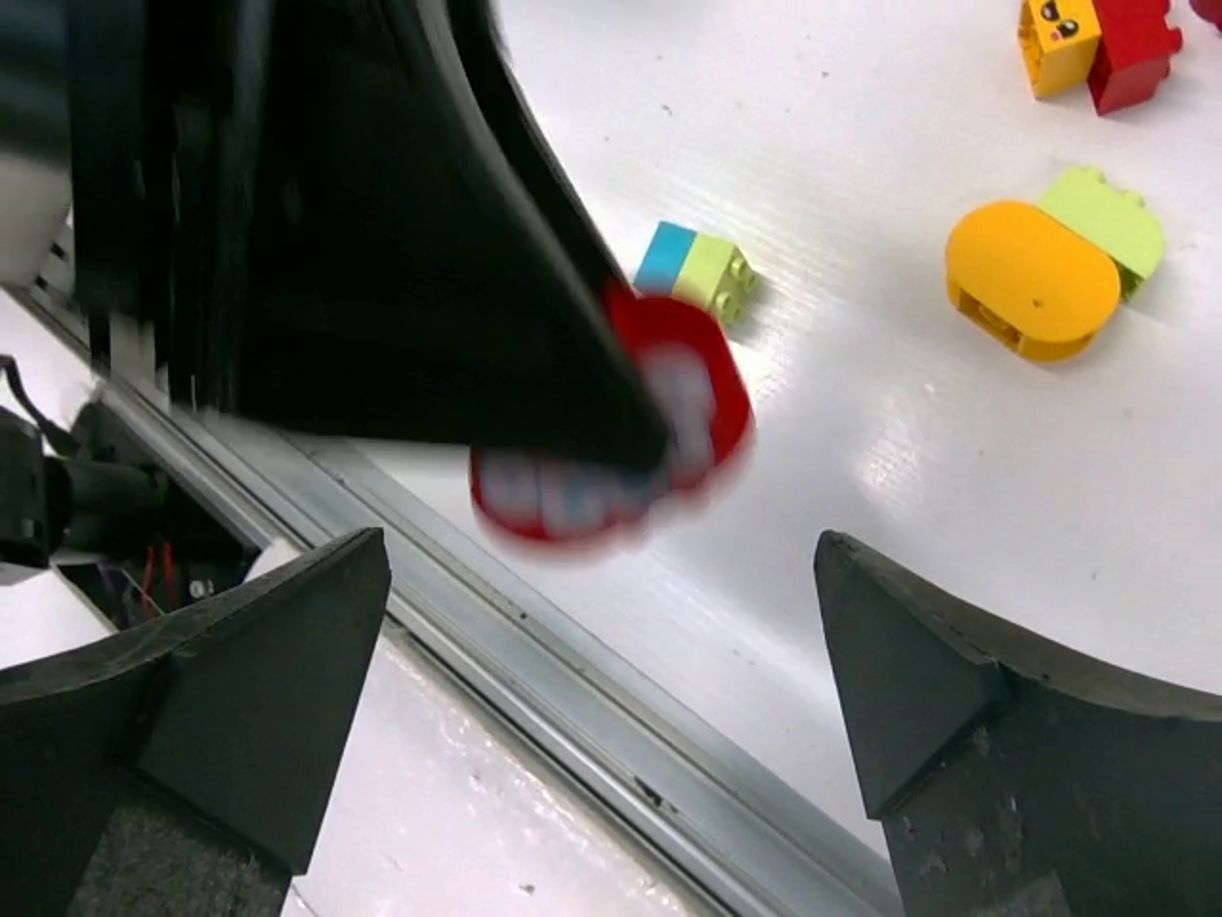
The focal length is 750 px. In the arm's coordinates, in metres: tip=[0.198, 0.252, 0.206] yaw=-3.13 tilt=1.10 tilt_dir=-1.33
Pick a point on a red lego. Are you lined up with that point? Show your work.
Red lego: at (1138, 46)
Going straight down, the gripper lands at: (608, 550)
Offset right in the picture ≈ 0.136 m
Offset up in the picture ≈ 0.184 m
Picture right, in the arm's axes = (cos(yaw), sin(yaw)) = (cos(-3.13), sin(-3.13)) = (-1.000, -0.012)
Picture up, in the arm's axes = (-sin(yaw), cos(yaw)) = (0.012, -1.000)
Move = offset right × picture right + offset up × picture up = 0.136 × (-1.000, -0.012) + 0.184 × (0.012, -1.000) = (-0.134, -0.186) m
Goal = tip + move = (0.198, 0.252) + (-0.134, -0.186) = (0.064, 0.066) m
Distance to move = √((-0.134)² + (-0.186)²) = 0.229 m
Lined up (within 0.02 m)? 0.229 ≥ 0.02, so no
